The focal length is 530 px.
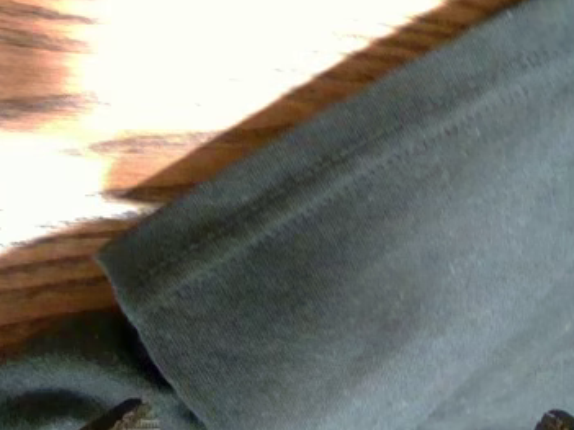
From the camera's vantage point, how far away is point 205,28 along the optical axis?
116 millimetres

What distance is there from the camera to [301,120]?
131 mm

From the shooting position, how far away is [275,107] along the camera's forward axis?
12.8 cm

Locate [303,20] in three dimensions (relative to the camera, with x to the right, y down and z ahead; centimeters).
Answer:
(0.4, -4.4, 12.2)

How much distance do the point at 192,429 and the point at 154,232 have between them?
0.054m

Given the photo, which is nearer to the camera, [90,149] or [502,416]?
[90,149]

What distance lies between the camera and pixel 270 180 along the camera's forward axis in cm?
11.6

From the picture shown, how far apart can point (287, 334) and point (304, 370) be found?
0.011 m

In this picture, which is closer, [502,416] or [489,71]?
[489,71]

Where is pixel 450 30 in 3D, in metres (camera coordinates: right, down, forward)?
(0.042, -0.047, 0.134)

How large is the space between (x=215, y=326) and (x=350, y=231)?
0.119 feet

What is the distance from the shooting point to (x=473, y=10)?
133 millimetres

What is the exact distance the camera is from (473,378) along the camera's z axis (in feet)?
0.651

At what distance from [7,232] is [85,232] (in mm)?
15

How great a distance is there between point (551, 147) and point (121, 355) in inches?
4.44

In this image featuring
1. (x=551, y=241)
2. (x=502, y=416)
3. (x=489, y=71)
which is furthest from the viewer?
(x=502, y=416)

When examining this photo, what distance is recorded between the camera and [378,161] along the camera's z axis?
0.115 m

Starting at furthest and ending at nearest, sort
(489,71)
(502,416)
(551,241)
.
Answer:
(502,416), (551,241), (489,71)

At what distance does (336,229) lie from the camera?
0.117 m

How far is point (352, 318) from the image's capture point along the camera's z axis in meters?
0.125

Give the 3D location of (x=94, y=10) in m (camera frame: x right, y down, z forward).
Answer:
(-0.037, -0.039, 0.109)

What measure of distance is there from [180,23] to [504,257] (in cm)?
9.6

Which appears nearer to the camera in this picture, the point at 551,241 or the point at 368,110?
the point at 368,110
